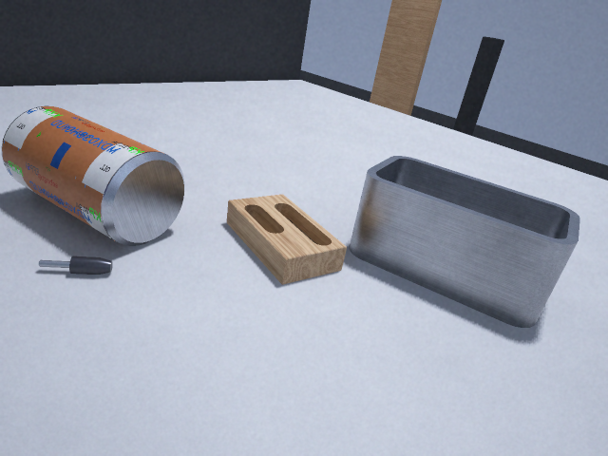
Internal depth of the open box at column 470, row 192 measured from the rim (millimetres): 58 millimetres
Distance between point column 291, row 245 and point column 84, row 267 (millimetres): 127 millimetres
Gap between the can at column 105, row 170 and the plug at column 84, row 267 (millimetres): 16 millimetres
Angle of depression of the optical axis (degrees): 28 deg
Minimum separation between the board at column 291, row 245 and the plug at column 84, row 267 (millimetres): 93 millimetres
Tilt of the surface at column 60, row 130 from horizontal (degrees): 26 deg
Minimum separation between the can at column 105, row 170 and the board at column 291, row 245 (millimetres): 36 millimetres
